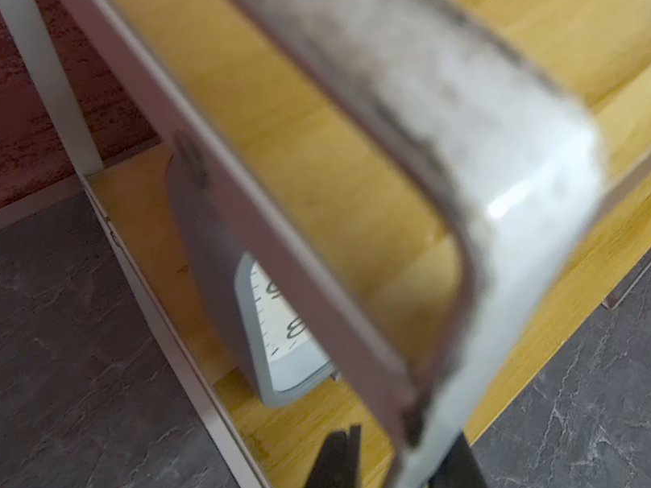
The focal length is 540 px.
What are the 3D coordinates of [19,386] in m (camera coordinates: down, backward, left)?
(0.080, -0.395, 0.191)

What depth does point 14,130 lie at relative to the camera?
1.463 feet

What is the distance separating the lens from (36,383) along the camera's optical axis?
39.5 cm

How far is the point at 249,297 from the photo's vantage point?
0.163m

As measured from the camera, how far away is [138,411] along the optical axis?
1.268ft

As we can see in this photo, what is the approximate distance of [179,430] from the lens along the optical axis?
380 millimetres

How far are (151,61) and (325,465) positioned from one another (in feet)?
0.199

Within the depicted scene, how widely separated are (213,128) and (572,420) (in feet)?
1.280

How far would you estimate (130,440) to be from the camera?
1.239ft

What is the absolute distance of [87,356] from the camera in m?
0.404

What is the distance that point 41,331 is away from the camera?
41.3cm

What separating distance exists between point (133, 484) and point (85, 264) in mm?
155

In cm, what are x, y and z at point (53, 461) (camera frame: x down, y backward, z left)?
(11.5, -37.2, 15.7)

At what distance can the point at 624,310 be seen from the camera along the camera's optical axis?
42.4 centimetres

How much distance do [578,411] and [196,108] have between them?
39.5cm

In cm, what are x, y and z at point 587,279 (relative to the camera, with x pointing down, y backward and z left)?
(1.5, -25.3, -12.7)
